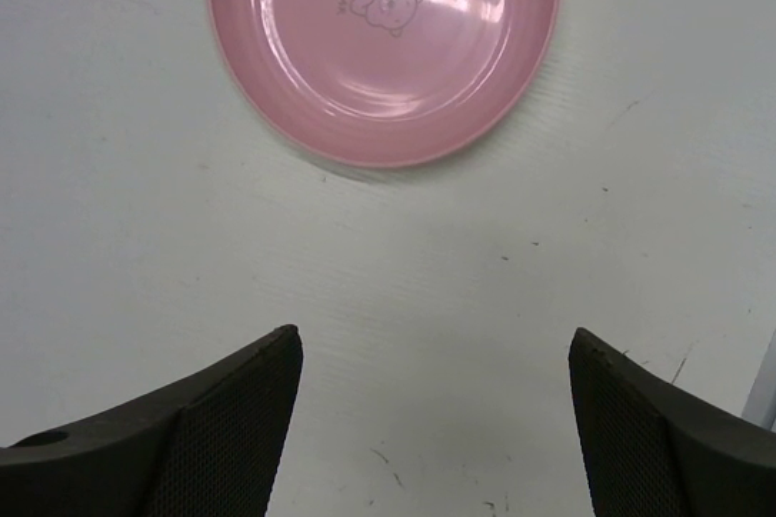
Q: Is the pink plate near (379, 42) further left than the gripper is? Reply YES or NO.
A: YES
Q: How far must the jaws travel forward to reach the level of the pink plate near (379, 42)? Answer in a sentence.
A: Counting only the direction the gripper points, the pink plate near (379, 42) is ahead of the jaw tips by 24.9 cm.
